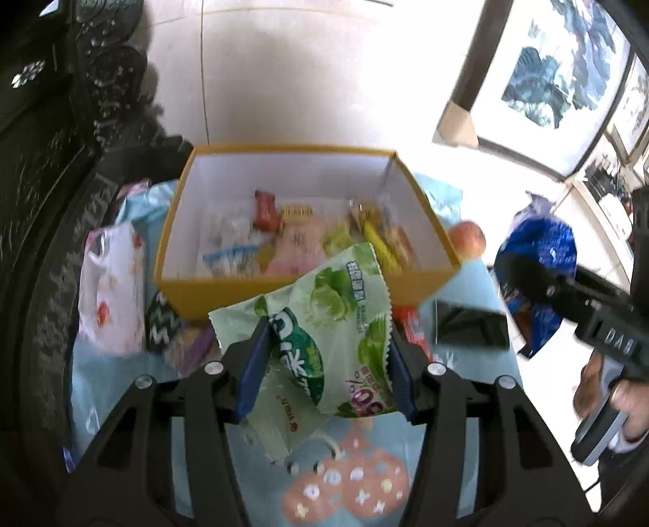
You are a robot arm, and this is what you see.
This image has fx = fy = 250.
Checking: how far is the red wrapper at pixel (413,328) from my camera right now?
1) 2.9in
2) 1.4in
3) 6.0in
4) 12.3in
4
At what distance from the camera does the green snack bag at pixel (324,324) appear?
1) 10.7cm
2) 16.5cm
1
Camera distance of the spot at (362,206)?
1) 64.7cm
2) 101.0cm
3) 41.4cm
3
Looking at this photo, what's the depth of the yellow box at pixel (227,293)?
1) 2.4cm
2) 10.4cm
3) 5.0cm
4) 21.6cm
4
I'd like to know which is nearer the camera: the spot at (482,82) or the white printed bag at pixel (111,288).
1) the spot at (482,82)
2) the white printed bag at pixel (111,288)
2
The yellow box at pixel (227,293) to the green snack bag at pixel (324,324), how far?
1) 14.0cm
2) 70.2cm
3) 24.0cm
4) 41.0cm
1
